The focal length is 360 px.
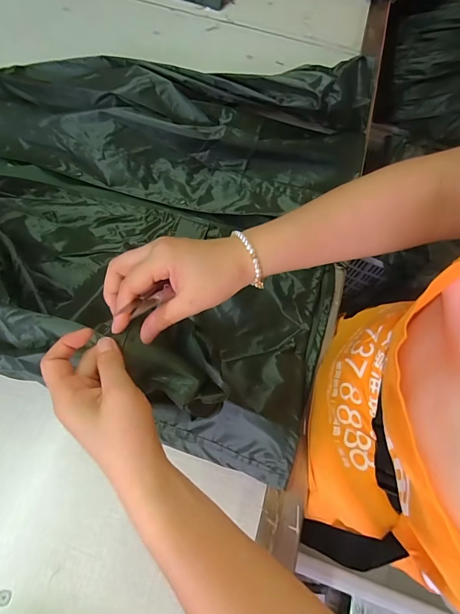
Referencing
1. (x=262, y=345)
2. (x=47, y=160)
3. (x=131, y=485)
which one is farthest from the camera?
(x=47, y=160)

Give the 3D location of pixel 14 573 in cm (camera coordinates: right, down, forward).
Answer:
(-22.7, 27.6, 39.2)

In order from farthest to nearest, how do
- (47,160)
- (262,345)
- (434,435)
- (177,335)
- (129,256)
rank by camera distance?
(47,160) > (262,345) > (177,335) > (129,256) > (434,435)

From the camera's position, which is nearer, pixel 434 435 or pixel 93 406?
pixel 434 435

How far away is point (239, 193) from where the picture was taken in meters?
0.58

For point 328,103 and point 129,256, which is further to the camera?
point 328,103

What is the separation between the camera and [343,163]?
24.58 inches

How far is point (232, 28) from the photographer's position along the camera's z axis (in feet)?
2.58

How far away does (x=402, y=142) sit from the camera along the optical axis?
4.319ft

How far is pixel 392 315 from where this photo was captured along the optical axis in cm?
39.6

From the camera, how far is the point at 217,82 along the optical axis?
61.2 centimetres

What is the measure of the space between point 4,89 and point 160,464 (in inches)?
27.45

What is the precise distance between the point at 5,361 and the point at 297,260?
0.29m

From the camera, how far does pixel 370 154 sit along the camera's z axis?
1.33 m

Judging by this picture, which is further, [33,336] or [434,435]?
[33,336]

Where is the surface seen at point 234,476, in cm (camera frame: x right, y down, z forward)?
(0.4, 19.8, 44.3)

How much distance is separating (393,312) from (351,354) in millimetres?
66

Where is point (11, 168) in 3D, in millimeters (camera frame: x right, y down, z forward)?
(-364, -233, 564)

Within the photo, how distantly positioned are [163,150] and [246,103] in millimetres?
179

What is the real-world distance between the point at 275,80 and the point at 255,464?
0.61m

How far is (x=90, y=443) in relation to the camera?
256 millimetres

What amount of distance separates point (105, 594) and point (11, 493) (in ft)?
0.49

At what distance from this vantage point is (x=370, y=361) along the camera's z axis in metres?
0.38
